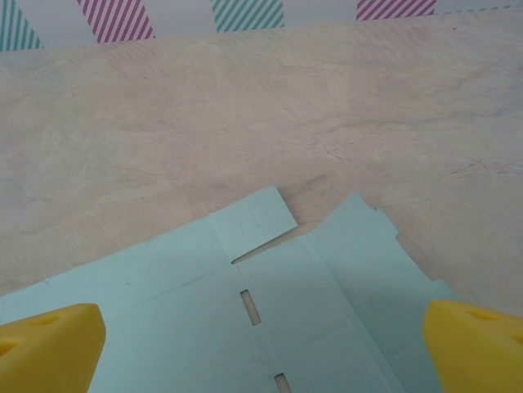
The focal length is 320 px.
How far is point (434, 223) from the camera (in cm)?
18.7
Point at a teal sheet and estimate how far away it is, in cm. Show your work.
Location: (341, 298)
Endpoints: (21, 289), (450, 289)
Span in the image = 450 - 21 = 429 px
True span ~ 24.3 cm
Depth = focal length * true span / span in the image = 320 * 24.3 / 429 = 18.1 cm
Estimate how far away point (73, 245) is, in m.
0.212
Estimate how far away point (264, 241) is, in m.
0.192
